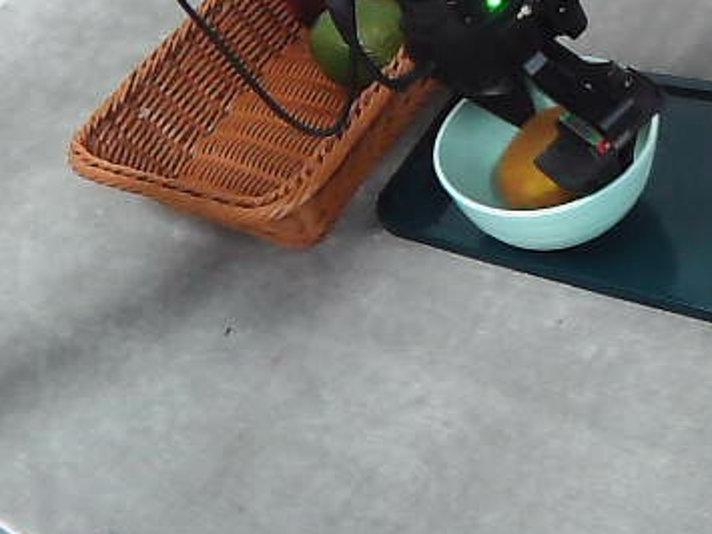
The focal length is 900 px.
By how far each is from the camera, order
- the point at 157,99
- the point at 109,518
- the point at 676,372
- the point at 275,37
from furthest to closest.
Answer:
the point at 275,37 → the point at 157,99 → the point at 109,518 → the point at 676,372

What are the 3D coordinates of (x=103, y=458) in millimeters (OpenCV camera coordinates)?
(-138, 106, 513)

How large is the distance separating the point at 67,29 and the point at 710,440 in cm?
67.8

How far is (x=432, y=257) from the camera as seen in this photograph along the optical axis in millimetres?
529

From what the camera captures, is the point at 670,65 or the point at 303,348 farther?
the point at 670,65

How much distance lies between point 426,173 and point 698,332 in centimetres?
20.8

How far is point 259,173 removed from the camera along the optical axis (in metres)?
0.608

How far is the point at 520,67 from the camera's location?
1.467ft

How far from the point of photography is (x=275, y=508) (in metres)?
0.451

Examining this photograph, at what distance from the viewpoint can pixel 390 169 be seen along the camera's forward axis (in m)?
0.591

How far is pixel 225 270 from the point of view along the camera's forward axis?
58.0 cm

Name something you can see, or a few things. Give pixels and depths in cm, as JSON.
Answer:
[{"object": "bowl", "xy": [566, 223], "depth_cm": 44.7}, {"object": "desk", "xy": [410, 450], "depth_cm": 44.6}, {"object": "golden fruit", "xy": [522, 169], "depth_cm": 48.1}]

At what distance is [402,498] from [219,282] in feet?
0.678

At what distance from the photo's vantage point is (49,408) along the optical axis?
552 mm

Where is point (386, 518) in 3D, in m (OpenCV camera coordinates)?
(0.014, 0.120, 0.426)

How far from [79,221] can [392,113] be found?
0.784ft

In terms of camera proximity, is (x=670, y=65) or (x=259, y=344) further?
(x=670, y=65)

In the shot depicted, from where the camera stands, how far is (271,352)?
20.55 inches
